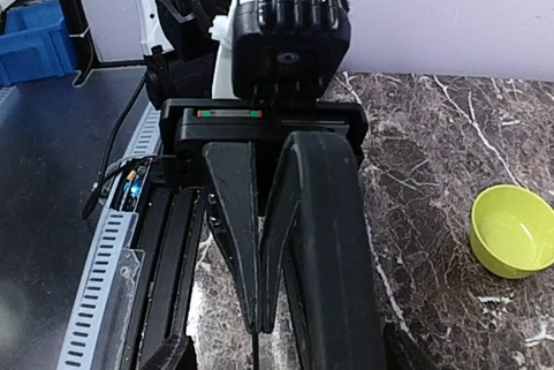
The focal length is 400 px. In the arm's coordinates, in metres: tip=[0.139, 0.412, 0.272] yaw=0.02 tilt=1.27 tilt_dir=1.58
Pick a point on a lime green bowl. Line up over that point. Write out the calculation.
Lime green bowl: pixel (516, 227)
Going straight down, the gripper lands at: (288, 351)
Error right in the image ≈ 0.271 m
Error up in the image ≈ 0.202 m
Image right, in the arm's axes = (cos(yaw), sin(yaw)) = (cos(0.02), sin(0.02)) = (1.000, 0.020)
Image up, in the arm's axes = (-sin(yaw), cos(yaw)) = (-0.020, 1.000)
Move = error right × image right + error up × image up = 0.271 × (1.000, 0.020) + 0.202 × (-0.020, 1.000) = (0.267, 0.207) m
New position = tip + move = (0.139, 0.412) + (0.267, 0.207) = (0.406, 0.619) m
Distance to move = √(0.267² + 0.207²) = 0.338 m
Lined up already (within 0.02 m)? 0.338 ≥ 0.02, so no
